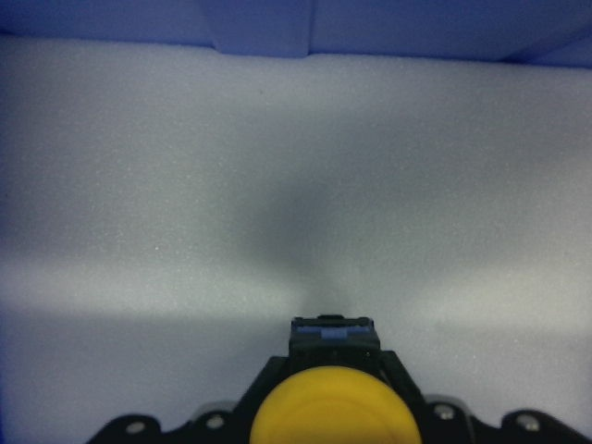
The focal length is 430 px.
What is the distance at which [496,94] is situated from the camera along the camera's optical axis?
16.6 cm

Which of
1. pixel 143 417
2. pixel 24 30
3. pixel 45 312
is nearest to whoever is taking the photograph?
pixel 143 417

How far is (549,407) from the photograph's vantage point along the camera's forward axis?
7.29 inches

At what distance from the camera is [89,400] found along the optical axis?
18.2 centimetres

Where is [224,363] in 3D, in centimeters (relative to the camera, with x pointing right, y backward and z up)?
(-3.1, -18.1, -6.0)

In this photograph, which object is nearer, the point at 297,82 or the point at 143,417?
the point at 143,417

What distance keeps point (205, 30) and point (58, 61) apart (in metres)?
0.063

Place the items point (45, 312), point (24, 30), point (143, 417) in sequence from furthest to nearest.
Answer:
point (45, 312) → point (24, 30) → point (143, 417)

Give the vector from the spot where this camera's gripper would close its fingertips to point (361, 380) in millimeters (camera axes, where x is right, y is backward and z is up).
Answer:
(4, 50, 17)

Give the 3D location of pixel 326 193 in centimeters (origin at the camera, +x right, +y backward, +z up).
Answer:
(1.1, -17.1, 1.1)

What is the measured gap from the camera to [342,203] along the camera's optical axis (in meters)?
0.172

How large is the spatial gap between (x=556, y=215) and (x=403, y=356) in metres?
0.085

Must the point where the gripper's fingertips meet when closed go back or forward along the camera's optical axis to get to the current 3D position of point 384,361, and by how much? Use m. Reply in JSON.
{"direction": "back", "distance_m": 0.029}

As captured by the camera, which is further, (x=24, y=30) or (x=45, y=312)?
(x=45, y=312)

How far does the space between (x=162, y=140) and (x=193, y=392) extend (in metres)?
0.094

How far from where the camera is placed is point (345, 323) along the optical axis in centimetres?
14.9

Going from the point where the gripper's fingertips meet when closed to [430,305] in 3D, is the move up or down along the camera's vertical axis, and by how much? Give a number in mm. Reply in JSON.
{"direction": "up", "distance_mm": 23}

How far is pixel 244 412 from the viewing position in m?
0.114

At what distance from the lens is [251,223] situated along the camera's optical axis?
0.172 meters

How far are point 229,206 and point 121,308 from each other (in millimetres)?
62

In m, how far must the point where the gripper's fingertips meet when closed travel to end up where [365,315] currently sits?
0.031

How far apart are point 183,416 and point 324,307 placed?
0.252 ft

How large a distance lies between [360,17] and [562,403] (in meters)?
0.179

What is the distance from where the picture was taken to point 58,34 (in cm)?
15.6

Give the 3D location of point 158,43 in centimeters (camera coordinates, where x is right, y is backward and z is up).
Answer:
(-5.2, -16.2, 6.7)

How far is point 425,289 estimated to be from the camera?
0.177 metres
